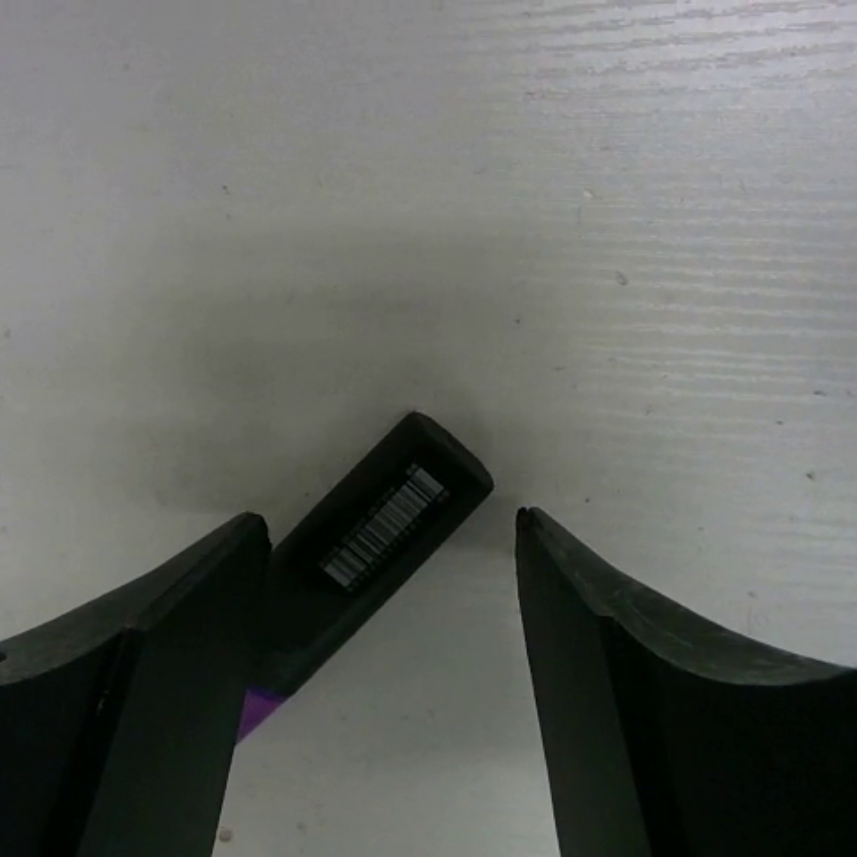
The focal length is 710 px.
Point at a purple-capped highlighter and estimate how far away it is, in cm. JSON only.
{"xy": [415, 490], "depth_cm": 14.6}
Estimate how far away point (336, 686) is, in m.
0.179
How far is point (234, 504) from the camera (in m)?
0.166
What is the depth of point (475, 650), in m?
0.169
